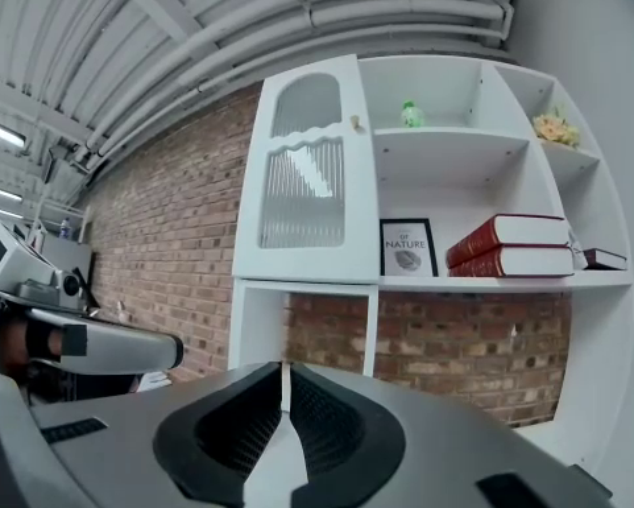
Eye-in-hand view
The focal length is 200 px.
what depth is the cabinet door at pixel column 303, row 182 at

40.7 cm

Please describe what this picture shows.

A wide-angle view from a gripper shows a white shelving cabinet holding books, a framed print and small decorative items against a brick wall, with white pipes running along the ceiling.

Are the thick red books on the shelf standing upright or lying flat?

The thick red books are lying flat, stacked one on top of the other.

